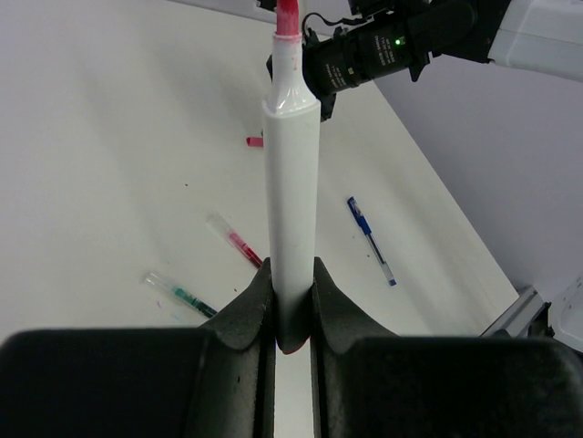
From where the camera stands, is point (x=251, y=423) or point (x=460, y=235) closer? point (x=251, y=423)
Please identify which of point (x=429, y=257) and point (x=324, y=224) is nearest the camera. point (x=324, y=224)
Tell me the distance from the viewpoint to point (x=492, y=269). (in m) 0.698
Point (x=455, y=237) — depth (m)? 0.683
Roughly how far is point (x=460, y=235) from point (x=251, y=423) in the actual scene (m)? 0.707
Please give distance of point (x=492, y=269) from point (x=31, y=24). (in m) 0.821
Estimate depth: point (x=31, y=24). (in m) 0.418
